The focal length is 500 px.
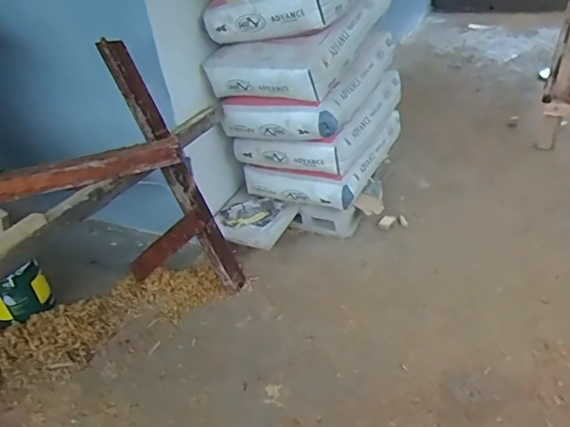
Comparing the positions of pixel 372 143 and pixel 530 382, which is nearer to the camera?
pixel 530 382

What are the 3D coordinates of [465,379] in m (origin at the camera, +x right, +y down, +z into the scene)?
(0.411, 0.378, 1.146)

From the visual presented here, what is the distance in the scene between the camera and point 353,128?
149.5cm

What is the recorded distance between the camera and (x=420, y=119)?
85.11 inches

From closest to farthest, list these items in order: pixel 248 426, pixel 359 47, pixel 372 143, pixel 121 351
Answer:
1. pixel 248 426
2. pixel 121 351
3. pixel 359 47
4. pixel 372 143

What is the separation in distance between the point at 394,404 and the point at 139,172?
2.539 ft

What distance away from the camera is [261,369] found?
4.031ft

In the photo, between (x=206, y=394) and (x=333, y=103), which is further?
(x=333, y=103)

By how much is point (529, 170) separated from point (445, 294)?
0.92m

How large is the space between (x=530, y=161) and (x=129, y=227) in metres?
1.56

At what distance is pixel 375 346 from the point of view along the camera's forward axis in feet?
4.10

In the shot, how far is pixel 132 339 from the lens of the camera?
133.8 centimetres

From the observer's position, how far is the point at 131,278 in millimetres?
1517

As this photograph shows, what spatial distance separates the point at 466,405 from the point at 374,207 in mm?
702

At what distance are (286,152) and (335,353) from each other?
23.18 inches

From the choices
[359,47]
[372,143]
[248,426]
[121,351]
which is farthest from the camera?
[372,143]

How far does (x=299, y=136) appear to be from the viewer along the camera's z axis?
55.54 inches

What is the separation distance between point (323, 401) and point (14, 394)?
0.74 metres

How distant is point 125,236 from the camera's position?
1.73 meters

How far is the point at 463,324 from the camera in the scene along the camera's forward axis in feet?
4.21

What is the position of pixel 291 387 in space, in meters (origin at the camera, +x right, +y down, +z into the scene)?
(0.015, 0.408, 1.179)

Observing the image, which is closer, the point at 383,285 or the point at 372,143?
the point at 383,285

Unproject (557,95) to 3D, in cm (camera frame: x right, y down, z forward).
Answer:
(95.8, -41.6, 177.3)
